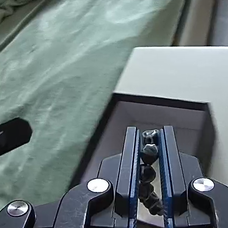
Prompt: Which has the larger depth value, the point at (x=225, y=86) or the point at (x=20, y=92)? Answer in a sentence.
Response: Between the point at (x=20, y=92) and the point at (x=225, y=86), the one that lies farther from the camera is the point at (x=20, y=92).

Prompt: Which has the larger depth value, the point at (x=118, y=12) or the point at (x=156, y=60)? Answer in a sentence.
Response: Between the point at (x=156, y=60) and the point at (x=118, y=12), the one that lies farther from the camera is the point at (x=118, y=12).

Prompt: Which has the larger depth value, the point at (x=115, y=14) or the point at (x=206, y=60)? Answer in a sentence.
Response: Between the point at (x=206, y=60) and the point at (x=115, y=14), the one that lies farther from the camera is the point at (x=115, y=14).

